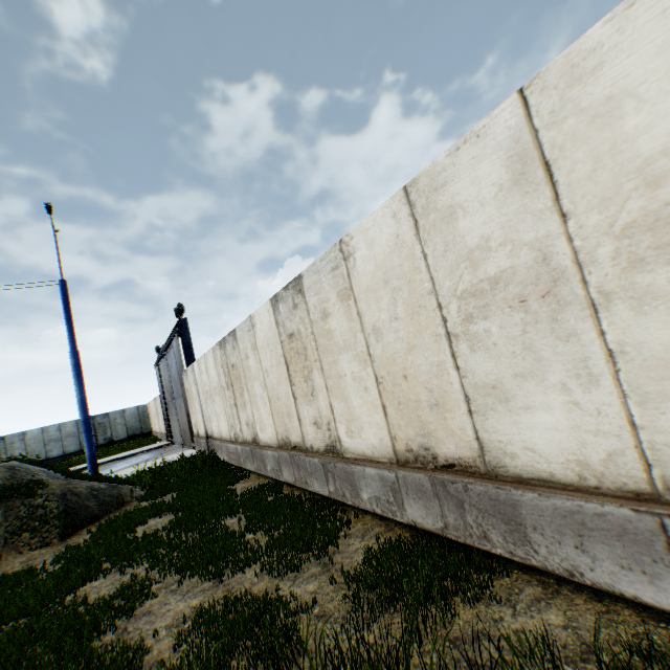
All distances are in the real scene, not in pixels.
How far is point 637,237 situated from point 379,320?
7.88ft

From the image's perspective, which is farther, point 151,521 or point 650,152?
point 151,521

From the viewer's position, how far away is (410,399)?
3764 millimetres

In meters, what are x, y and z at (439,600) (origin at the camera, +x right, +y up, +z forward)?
(0.81, -2.07, 2.61)

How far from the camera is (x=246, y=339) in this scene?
308 inches

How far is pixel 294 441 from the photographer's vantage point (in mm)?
6441

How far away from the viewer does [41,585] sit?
4.90 metres

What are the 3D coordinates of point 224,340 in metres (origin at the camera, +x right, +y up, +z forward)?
(-3.06, -0.16, 9.27)

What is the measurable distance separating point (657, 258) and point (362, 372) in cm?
303

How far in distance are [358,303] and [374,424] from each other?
1590 millimetres

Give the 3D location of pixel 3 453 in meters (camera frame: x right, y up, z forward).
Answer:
(-27.72, -9.94, 28.03)

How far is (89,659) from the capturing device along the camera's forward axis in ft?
10.5

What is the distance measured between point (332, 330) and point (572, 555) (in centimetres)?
343

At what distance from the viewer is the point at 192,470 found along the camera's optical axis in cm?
1035

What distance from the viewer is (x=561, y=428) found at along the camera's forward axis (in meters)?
2.52

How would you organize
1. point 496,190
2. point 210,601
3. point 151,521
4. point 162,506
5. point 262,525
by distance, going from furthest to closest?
point 162,506 → point 151,521 → point 262,525 → point 210,601 → point 496,190

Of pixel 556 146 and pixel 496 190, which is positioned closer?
pixel 556 146

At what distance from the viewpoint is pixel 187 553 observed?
4793 mm

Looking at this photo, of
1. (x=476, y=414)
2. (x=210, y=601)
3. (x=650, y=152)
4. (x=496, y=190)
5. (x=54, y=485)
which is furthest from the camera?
(x=54, y=485)

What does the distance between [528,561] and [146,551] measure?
5.58 metres

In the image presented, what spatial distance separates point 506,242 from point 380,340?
1788mm

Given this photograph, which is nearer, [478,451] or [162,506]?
[478,451]

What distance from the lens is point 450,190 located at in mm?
2998
